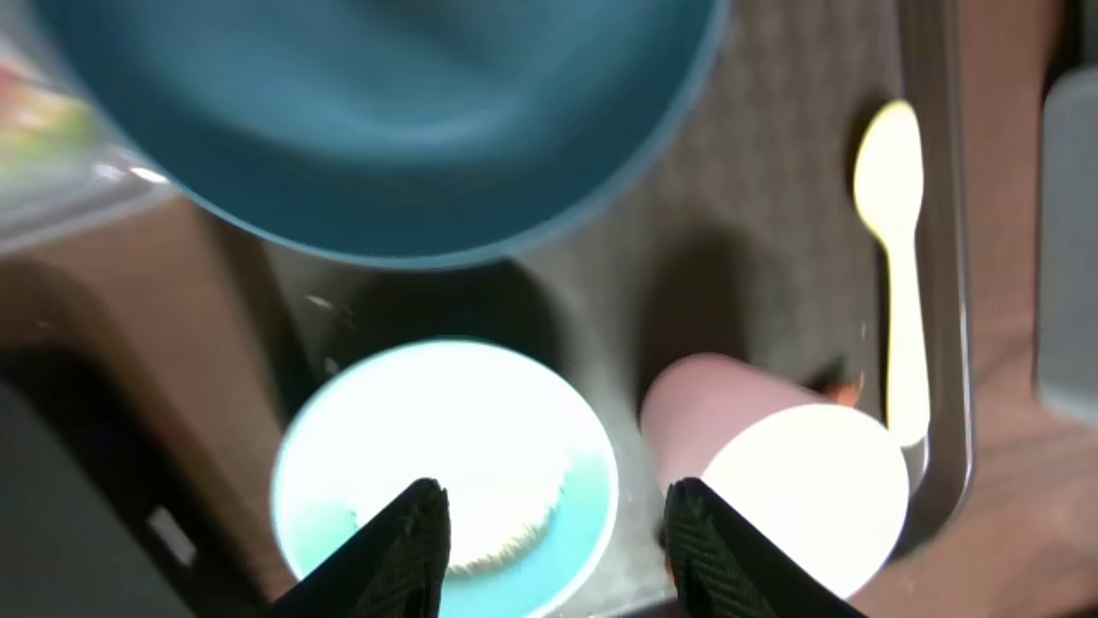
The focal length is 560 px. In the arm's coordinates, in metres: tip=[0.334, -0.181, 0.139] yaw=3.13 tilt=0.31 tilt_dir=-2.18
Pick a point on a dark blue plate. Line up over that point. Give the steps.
Dark blue plate: pixel (402, 131)
Where the gripper would land: (499, 357)
Offset right in the picture ≈ -0.032 m
Offset up in the picture ≈ 0.077 m
Picture right, in the arm's axes = (cos(yaw), sin(yaw)) = (cos(3.13), sin(3.13)) = (-1.000, 0.012)
Picture up, in the arm's axes = (-sin(yaw), cos(yaw)) = (-0.012, -1.000)
Move = offset right * picture right + offset up * picture up = -0.032 * (-1.000, 0.012) + 0.077 * (-0.012, -1.000) = (0.031, -0.077) m
New position = tip + move = (0.334, -0.181) + (0.031, -0.077) = (0.365, -0.258) m
Length of the move = sqrt(0.031^2 + (-0.077)^2) = 0.083 m
Lined up before the move (within 0.02 m)? 0.083 >= 0.02, so no
